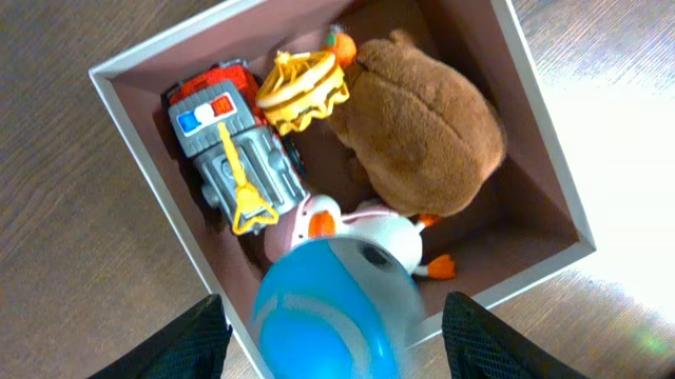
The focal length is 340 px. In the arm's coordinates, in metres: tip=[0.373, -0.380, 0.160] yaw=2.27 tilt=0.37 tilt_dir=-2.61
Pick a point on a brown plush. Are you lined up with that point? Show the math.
Brown plush: at (416, 121)
Going straight down, the gripper lands at: (325, 228)
Offset right in the picture: about 0.043 m
Offset up in the picture: about 0.060 m
Picture right, in the arm's axes = (cos(yaw), sin(yaw)) = (cos(2.27), sin(2.27)) = (-0.644, 0.765)
Picture up, in the arm's axes = (-sin(yaw), cos(yaw)) = (-0.765, -0.644)
Move = offset right * picture right + offset up * picture up = 0.043 * (-0.644, 0.765) + 0.060 * (-0.765, -0.644) = (-0.074, -0.006) m
New position = tip + move = (0.373, -0.380) + (-0.074, -0.006) = (0.299, -0.386) m
Length of the move = sqrt((-0.074)^2 + (-0.006)^2) = 0.074 m
Lined up (within 0.02 m)? 0.074 >= 0.02, so no
